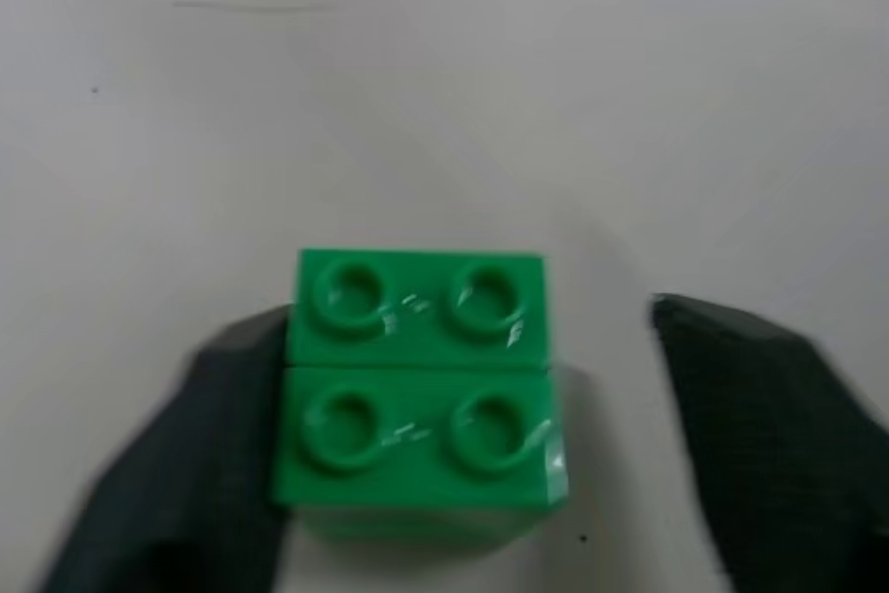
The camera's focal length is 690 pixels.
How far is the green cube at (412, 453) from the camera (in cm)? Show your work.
Actual span ~ 3.4 cm
Edges: (278, 450), (564, 458)
Span in pixels = sqrt((564 - 278)**2 + (458 - 450)**2) = 286 px
Depth = focal length * actual span / span in pixels = 690 * 3.4 / 286 = 8.2 cm
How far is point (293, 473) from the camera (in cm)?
8.0
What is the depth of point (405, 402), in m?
0.085
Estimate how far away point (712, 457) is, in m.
0.088
